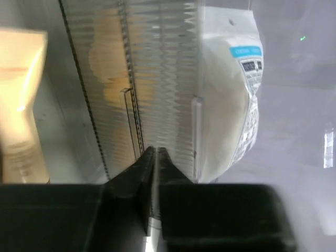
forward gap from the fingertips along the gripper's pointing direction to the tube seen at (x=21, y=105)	24 millimetres
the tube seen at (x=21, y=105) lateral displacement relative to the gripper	left 99 millimetres
